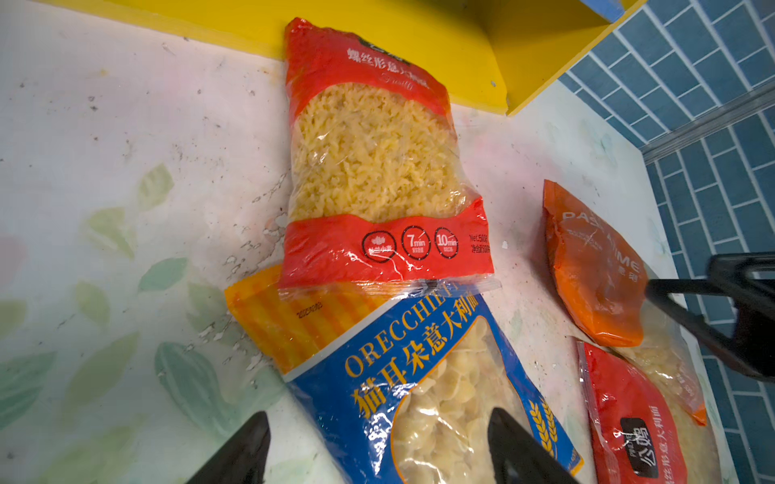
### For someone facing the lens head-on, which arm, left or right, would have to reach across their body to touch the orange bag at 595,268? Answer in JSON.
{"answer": "right"}

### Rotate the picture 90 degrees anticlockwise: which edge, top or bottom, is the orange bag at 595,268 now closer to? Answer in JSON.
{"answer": "top"}

